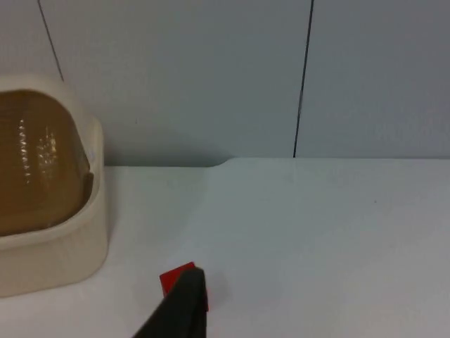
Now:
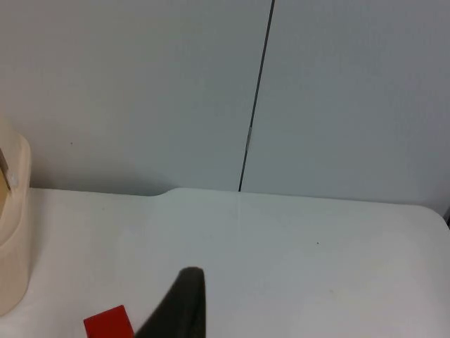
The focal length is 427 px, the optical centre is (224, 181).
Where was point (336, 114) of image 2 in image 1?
[388, 70]
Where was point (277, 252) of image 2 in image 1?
[335, 212]
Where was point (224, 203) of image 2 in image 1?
[280, 170]
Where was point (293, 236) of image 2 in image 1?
[350, 196]
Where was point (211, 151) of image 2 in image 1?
[264, 119]
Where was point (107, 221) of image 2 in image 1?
[172, 192]
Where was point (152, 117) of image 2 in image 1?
[206, 90]
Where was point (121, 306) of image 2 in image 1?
[191, 263]
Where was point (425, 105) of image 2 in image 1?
out of view
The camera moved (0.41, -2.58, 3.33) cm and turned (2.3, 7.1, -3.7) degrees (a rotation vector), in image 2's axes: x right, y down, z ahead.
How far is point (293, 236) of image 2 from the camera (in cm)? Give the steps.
Same point in image 1: (350, 196)
Lens distortion: small
Without the rotation = (350, 196) rotated by (-2.3, -7.1, 3.7) degrees = (293, 219)
Shift in y = 219 - 236 = -17 px
Pixels from centre = 219 - 181 = 38 px
Depth = (focal length * move down - pixels from centre * move ahead) / shift = (427 * (-2.58) - 38 * 3.33) / (-17) = (-1101.66 - 126.54) / (-17) = -1228.2 / (-17) = 72.2 cm
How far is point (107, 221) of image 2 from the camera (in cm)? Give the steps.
Same point in image 1: (172, 192)
Lens distortion: small
Without the rotation = (172, 192) rotated by (-2.3, -7.1, 3.7) degrees = (116, 204)
Shift in y = 204 - 221 = -17 px
Pixels from centre = 204 - 181 = 23 px
Depth = (focal length * move down - pixels from centre * move ahead) / shift = (427 * (-2.58) - 23 * 3.33) / (-17) = (-1101.66 - 76.59) / (-17) = -1178.25 / (-17) = 69.3 cm
